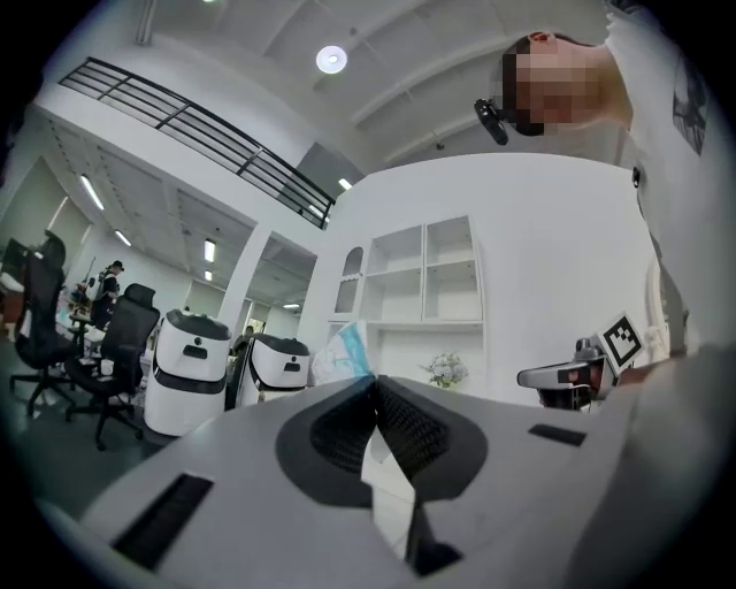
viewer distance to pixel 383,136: 3.56 metres
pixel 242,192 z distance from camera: 1.68 metres
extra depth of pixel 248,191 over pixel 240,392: 0.59 metres
